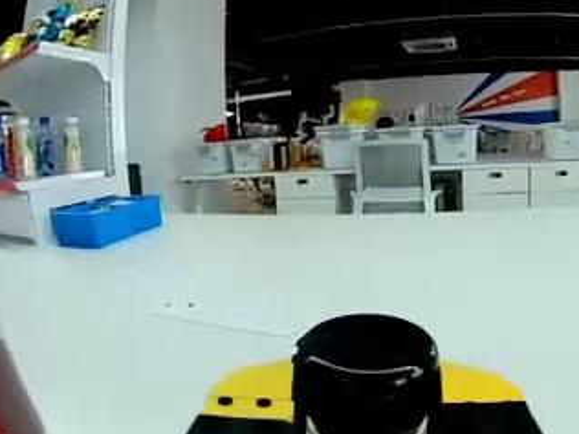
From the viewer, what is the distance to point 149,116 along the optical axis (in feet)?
9.555

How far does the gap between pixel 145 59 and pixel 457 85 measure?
13.804 feet

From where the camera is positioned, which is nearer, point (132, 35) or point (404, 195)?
point (404, 195)

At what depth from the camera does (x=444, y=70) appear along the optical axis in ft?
16.208

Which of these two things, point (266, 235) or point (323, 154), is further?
point (323, 154)

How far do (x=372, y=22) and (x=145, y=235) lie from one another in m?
4.485

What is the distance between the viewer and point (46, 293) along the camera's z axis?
1.820 feet

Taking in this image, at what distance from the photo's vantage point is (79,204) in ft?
3.333

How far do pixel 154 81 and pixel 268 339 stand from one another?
9.544 ft

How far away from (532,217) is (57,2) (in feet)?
5.837

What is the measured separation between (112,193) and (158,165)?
6.245 ft

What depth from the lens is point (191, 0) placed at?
3.063 metres

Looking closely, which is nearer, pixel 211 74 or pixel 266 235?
pixel 266 235

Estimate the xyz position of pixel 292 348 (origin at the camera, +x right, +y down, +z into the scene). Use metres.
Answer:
(-0.001, 0.134, 0.379)

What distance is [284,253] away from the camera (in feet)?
2.354

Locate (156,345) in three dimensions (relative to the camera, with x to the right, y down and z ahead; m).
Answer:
(-0.152, 0.143, 0.399)

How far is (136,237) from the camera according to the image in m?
0.940

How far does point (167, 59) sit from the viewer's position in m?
2.896

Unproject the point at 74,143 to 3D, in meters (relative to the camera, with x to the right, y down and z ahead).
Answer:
(-0.709, -0.210, 1.100)

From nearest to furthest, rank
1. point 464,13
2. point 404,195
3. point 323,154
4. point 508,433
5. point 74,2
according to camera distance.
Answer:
point 508,433 < point 74,2 < point 404,195 < point 323,154 < point 464,13

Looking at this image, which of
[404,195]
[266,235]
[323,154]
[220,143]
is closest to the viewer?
[266,235]

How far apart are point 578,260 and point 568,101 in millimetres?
5712

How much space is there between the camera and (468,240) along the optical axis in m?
0.656
